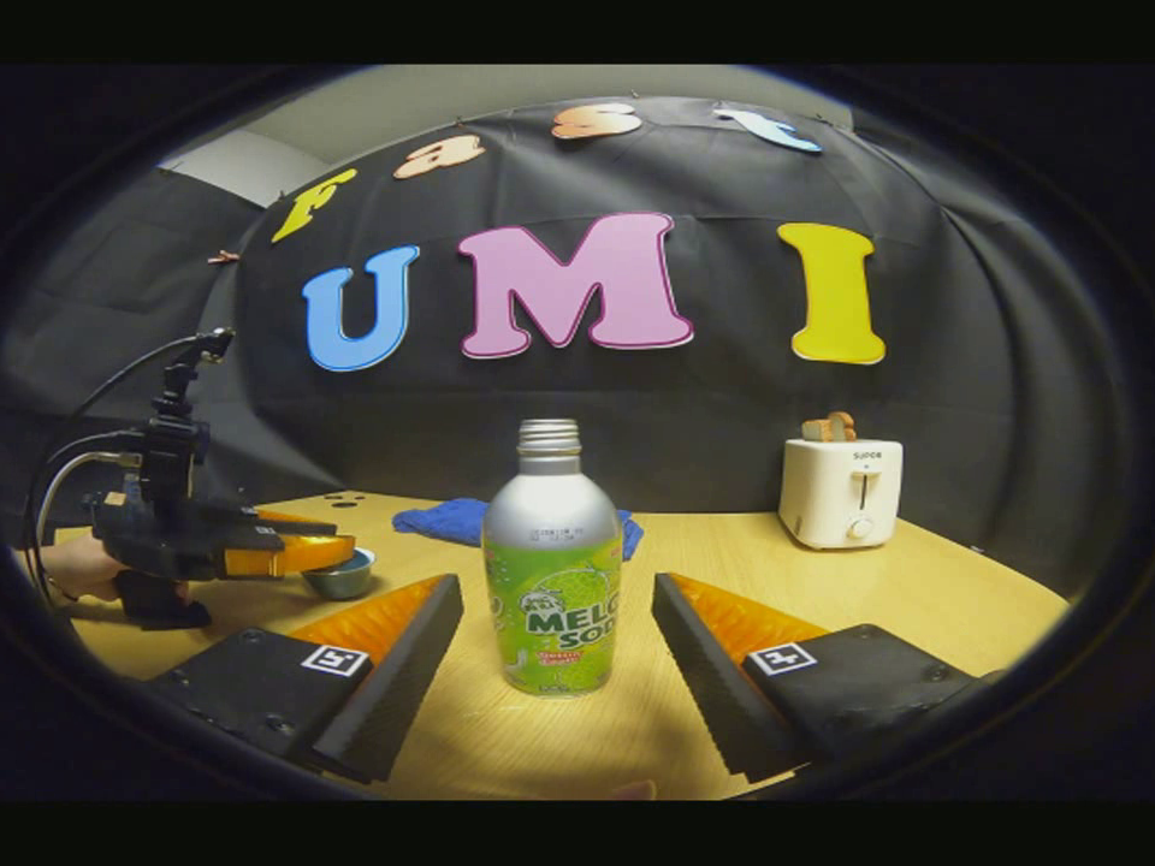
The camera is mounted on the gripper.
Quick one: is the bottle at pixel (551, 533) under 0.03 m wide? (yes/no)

no

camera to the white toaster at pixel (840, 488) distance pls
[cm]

The white toaster at pixel (840, 488) sits about 35.8 cm away.

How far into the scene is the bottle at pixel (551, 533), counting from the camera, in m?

Somewhere near 0.161 m.

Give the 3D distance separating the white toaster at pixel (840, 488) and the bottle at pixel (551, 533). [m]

Approximately 0.389 m.

